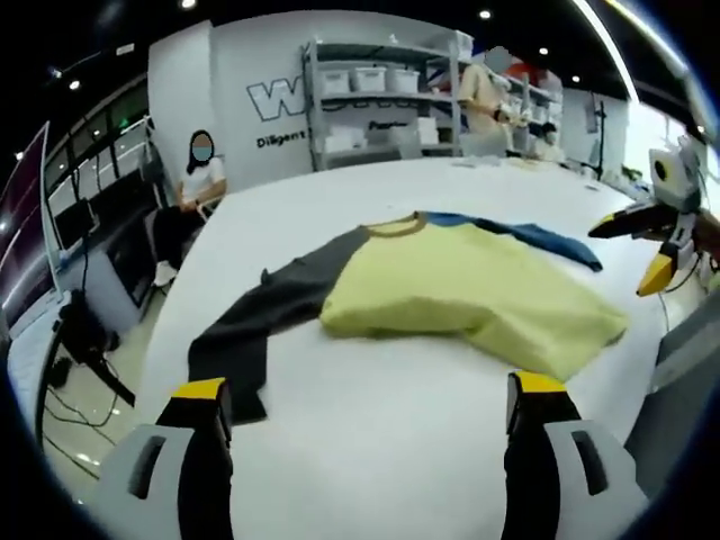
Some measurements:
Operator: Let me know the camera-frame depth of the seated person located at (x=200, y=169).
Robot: 142.4 cm.
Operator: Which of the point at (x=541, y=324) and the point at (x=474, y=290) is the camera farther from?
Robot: The point at (x=474, y=290).
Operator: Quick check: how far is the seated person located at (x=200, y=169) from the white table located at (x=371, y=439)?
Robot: 203.0 cm.
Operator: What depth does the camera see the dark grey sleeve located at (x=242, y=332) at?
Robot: 23.9 cm.
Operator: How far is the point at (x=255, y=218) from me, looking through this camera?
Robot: 56.5 cm.
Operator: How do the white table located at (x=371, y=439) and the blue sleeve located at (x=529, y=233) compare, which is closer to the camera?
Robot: The white table.
